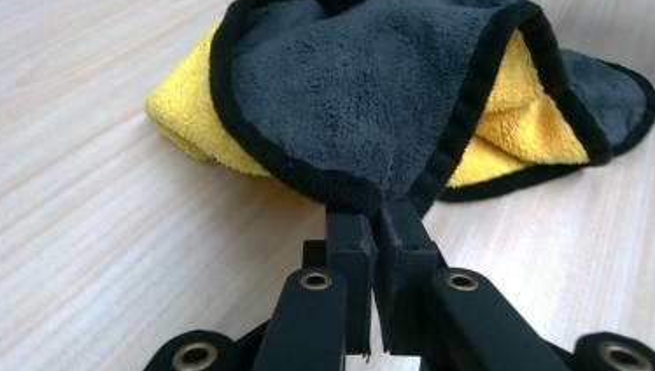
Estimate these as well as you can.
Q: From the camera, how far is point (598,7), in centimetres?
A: 31.1 centimetres.
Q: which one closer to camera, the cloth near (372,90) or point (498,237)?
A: The cloth near (372,90).
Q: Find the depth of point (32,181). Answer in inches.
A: 6.1 inches.
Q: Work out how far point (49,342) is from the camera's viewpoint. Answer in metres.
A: 0.123 metres.
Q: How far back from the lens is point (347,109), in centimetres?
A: 11.1 centimetres.
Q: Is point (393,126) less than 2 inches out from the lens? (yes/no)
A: No.
